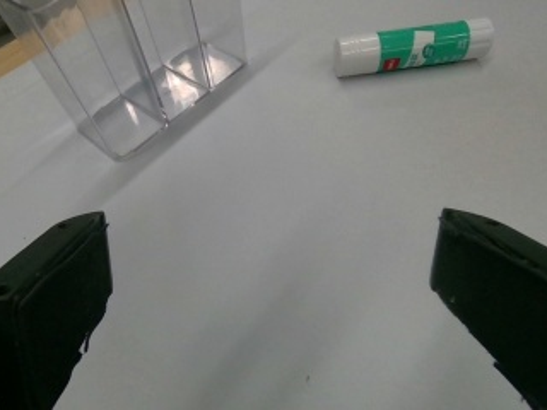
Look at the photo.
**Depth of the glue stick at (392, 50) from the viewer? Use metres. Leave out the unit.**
0.237

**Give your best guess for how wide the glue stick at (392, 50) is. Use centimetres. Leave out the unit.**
2.5

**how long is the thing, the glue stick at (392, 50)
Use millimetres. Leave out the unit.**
98

